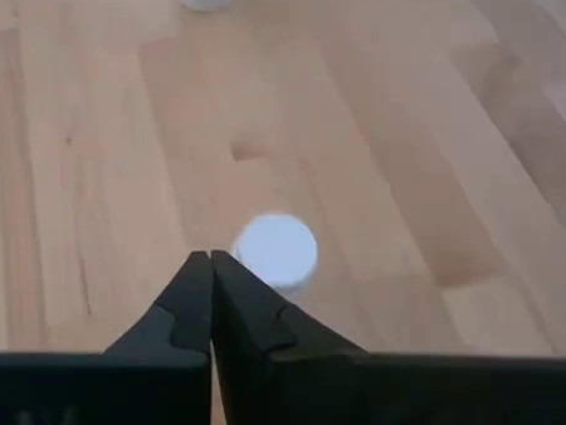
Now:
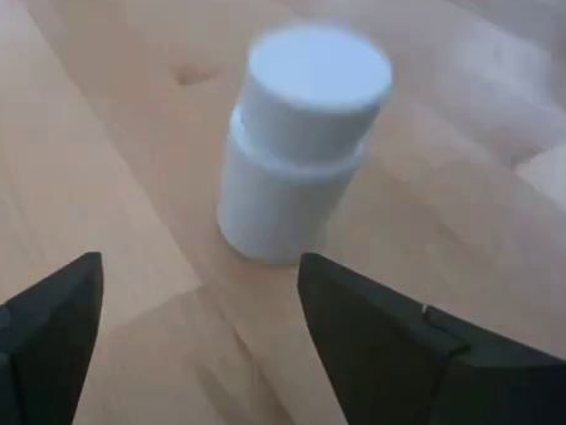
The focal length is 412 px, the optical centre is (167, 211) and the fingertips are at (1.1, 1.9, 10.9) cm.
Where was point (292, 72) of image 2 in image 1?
[265, 252]
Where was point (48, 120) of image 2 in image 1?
[136, 171]
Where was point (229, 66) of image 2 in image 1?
[277, 146]
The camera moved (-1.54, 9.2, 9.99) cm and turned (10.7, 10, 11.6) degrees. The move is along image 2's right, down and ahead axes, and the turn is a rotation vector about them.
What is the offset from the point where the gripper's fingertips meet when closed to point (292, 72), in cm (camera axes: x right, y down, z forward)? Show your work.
In image 1: (265, 252)
Lens distortion: small
Without the rotation = (265, 252) rotated by (-10.7, -10, -11.6) degrees = (208, 316)
Disparity in y = 316 - 72 = 244 px
Pixels from centre = 316 - 211 = 105 px
Depth = (focal length * move down - pixels from centre * move ahead) / disparity = (412 * 9.2 - 105 * 9.99) / 244 = (3790.4 - 1048.95) / 244 = 2741.45 / 244 = 11.2 cm
Right of the camera = (x - centre x) * depth / focal length = (292 - 167) * 11.2 / 412 = 3.4 cm
Down from the camera = (y - centre y) * depth / focal length = (72 - 211) * 11.2 / 412 = -3.8 cm
From the fingertips = (right, down, depth) - fingertips = (3.4, -3.8, 11.2) - (1.1, 1.9, 10.9) = (2.3, -5.7, 0.3) cm
If I closed now, would that point be between the fingertips? no
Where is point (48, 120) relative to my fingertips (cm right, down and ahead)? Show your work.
In image 1: (136, 171)
Lens distortion: small
Without the rotation = (136, 171) rotated by (-10.7, -10, -11.6) degrees = (62, 263)
Disparity in y = 263 - 120 = 143 px
Pixels from centre = 263 - 211 = 52 px
Depth = (focal length * move down - pixels from centre * move ahead) / disparity = (412 * 9.2 - 52 * 9.99) / 143 = (3790.4 - 519.48) / 143 = 3270.92 / 143 = 22.9 cm
Right of the camera = (x - centre x) * depth / focal length = (48 - 167) * 22.9 / 412 = -6.6 cm
Down from the camera = (y - centre y) * depth / focal length = (120 - 211) * 22.9 / 412 = -5.1 cm
From the fingertips = (right, down, depth) - fingertips = (-6.6, -5.1, 22.9) - (1.1, 1.9, 10.9) = (-7.7, -7.0, 12.0) cm
If I closed now, would that point be between the fingertips? no
